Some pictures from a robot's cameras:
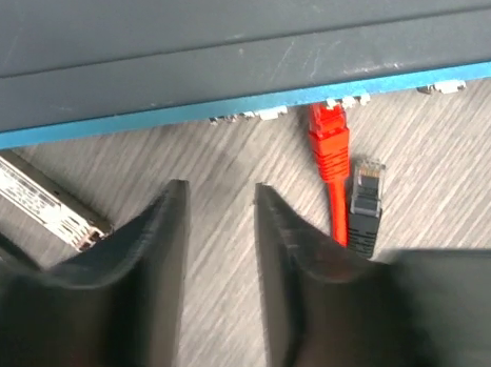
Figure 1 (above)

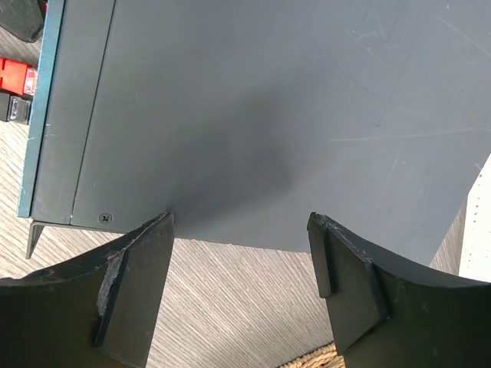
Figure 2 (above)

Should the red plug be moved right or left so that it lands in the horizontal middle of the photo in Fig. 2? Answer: right
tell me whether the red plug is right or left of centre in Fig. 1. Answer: right
